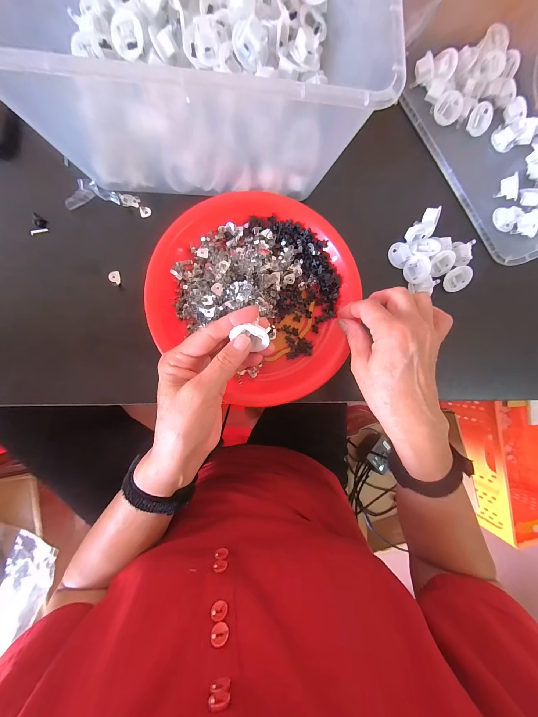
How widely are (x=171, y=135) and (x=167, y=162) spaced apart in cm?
2.4

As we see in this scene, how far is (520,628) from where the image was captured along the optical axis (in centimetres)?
19.5

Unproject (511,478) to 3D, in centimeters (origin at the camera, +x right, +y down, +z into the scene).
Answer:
(111.8, 55.4, 117.0)

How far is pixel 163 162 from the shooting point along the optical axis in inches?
10.66

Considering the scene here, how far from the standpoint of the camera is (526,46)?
0.320m

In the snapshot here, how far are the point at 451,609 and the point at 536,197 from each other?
477 millimetres

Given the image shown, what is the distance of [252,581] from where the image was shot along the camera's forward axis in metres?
0.213

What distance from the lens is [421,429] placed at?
20.8 cm

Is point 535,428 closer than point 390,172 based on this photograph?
No

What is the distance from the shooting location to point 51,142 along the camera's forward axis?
225 millimetres

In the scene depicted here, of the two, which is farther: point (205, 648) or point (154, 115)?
point (154, 115)

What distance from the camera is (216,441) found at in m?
0.232

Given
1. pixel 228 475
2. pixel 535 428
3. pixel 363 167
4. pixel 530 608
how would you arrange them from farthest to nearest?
pixel 530 608, pixel 535 428, pixel 363 167, pixel 228 475

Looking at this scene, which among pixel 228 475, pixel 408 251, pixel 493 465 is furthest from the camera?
pixel 493 465

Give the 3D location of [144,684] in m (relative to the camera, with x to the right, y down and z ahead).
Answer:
(-0.078, 0.204, 0.159)

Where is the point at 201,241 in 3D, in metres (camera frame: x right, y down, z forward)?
(-0.076, -0.133, 0.288)

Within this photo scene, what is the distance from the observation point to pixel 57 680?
17.0 centimetres

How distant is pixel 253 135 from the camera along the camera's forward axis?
272mm

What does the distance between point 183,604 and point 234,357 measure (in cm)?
19.8

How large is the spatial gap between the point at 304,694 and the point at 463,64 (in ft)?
2.103

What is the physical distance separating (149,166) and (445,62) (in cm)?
38.2

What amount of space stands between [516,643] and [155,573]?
11.15 inches

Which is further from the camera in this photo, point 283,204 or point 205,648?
point 283,204
